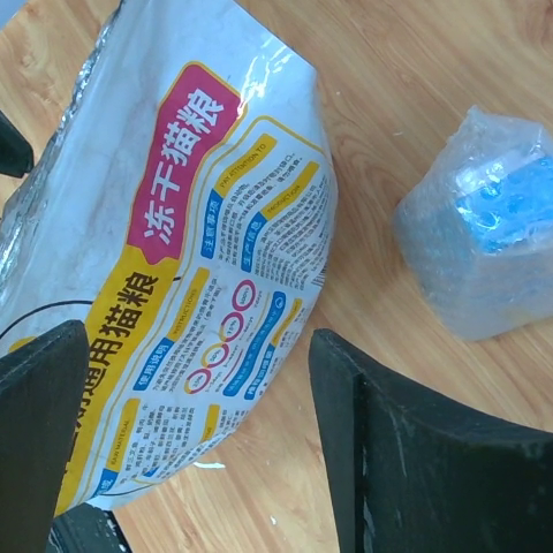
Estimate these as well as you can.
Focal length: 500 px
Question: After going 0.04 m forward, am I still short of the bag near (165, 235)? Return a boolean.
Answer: true

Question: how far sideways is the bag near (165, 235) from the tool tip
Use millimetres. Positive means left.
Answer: +17

